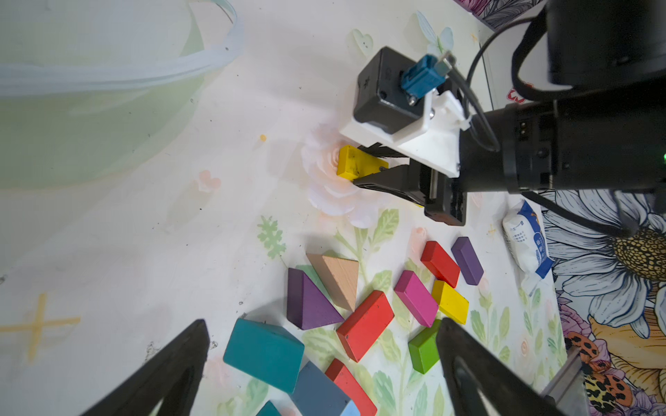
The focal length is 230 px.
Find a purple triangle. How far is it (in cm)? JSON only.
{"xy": [310, 311], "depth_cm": 18.3}
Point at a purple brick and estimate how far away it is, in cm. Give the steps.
Pixel: (463, 252)
Edge pixels: (457, 239), (478, 283)
Size in the image = √((478 - 457)² + (283 - 239)²) = 49 px
True size ≈ 6.8 cm
Depth = focal length · true size / size in the image = 230 · 6.8 / 49 = 31.9 cm
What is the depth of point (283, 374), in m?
0.161
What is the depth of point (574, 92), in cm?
14.3
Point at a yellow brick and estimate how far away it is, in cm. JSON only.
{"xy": [454, 305], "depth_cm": 30.6}
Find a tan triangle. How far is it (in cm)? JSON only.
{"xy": [336, 270], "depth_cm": 20.1}
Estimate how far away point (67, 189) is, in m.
0.143
